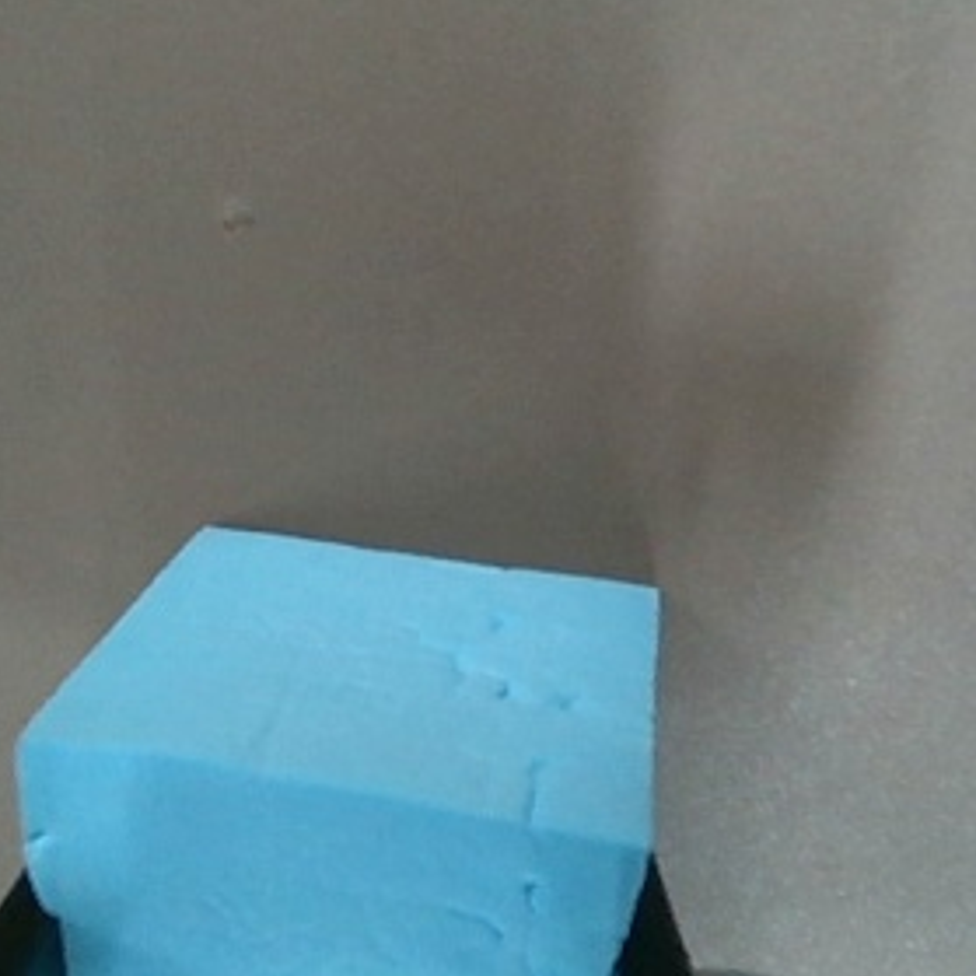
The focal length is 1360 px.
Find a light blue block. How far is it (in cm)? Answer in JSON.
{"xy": [337, 788], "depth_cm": 12.5}
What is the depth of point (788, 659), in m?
0.172
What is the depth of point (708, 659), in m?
0.174
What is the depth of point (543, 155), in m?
0.161
